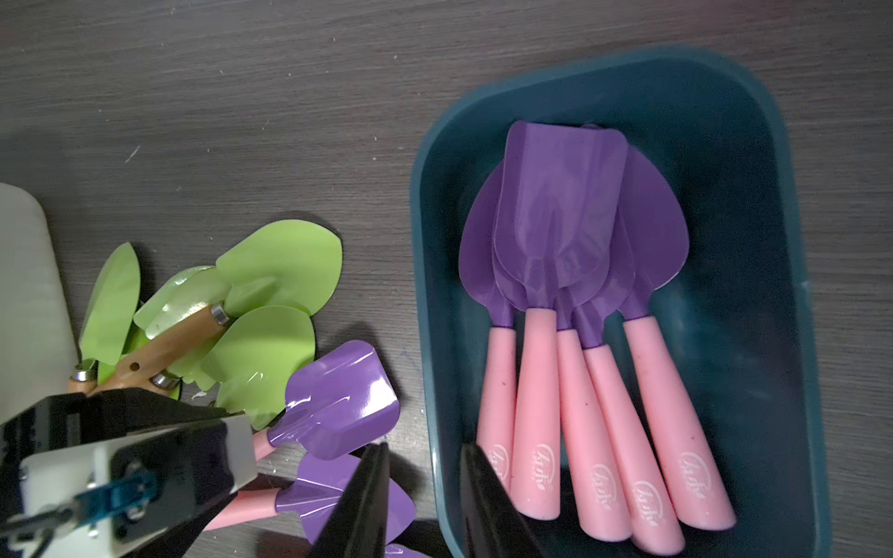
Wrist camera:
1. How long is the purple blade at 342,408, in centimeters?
9.9
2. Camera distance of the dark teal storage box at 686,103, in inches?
5.8
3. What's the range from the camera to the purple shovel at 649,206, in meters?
0.175
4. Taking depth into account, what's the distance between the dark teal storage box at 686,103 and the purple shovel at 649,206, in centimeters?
4.8
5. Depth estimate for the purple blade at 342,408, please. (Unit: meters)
0.228
